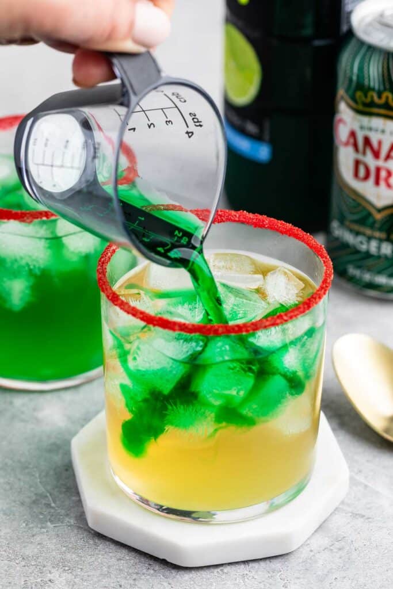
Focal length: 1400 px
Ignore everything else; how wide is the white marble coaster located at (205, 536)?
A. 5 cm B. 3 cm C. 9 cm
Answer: C
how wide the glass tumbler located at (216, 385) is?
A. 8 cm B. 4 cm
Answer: A
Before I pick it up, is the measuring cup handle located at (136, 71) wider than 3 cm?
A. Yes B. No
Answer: B
